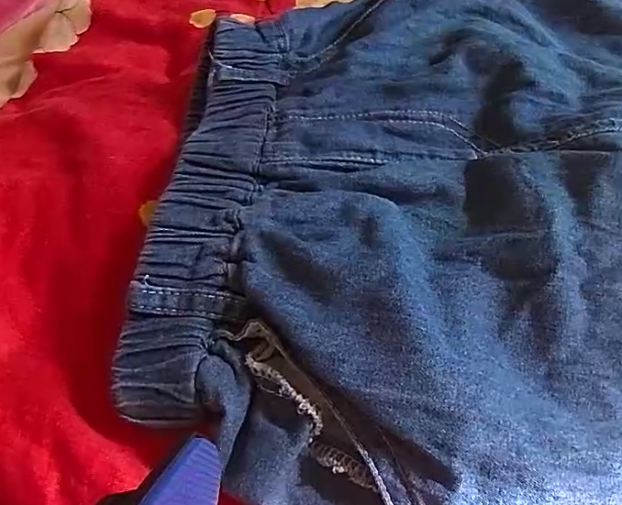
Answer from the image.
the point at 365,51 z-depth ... 25.7 cm
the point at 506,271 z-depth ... 18.6 cm
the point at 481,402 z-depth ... 14.6 cm
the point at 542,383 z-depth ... 16.4 cm
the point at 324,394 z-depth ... 15.5 cm
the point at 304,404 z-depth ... 15.3 cm
